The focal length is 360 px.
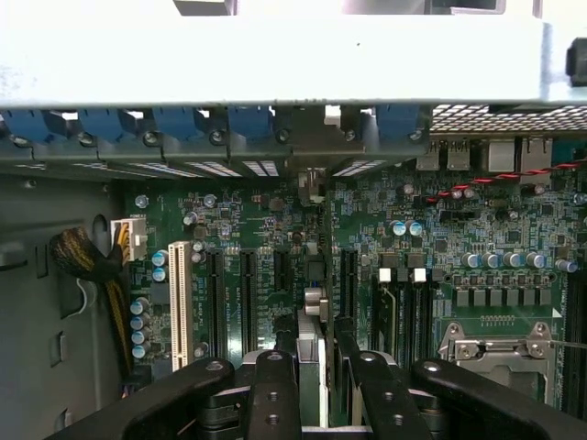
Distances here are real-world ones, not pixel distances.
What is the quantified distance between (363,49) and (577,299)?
23.8cm

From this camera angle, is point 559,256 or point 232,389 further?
point 559,256

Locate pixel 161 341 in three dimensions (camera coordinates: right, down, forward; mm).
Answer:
(-81, 72, 222)

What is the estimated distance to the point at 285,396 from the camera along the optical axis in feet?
0.277

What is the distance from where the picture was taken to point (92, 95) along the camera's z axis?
68 millimetres

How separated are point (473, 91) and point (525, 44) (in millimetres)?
13

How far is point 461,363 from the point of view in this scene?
0.221m

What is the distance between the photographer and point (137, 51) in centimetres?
6.7

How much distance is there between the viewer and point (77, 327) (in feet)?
0.589

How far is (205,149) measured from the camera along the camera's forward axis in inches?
4.33

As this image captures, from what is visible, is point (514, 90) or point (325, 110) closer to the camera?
point (514, 90)

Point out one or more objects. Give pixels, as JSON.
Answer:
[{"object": "gpu", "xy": [310, 345]}]

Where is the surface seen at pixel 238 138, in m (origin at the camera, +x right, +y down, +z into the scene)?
(-0.016, -0.026, 0.109)

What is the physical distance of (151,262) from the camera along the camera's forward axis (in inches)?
8.63

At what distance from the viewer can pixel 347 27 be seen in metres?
0.068

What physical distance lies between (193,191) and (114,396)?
0.131m

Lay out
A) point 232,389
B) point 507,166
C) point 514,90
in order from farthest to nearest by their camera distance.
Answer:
point 507,166
point 232,389
point 514,90

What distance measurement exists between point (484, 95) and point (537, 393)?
23.6 centimetres
